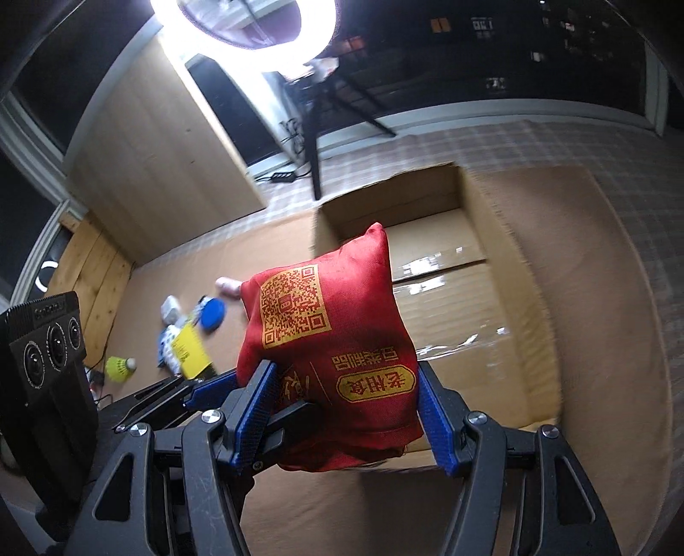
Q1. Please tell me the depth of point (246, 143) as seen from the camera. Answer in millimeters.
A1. 476

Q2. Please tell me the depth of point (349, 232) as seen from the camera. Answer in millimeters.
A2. 308

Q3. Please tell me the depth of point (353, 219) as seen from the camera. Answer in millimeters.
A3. 292

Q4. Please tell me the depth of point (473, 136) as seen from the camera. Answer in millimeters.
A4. 328

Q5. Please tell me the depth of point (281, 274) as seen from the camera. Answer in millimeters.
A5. 122

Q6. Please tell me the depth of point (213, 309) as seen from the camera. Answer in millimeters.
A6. 355

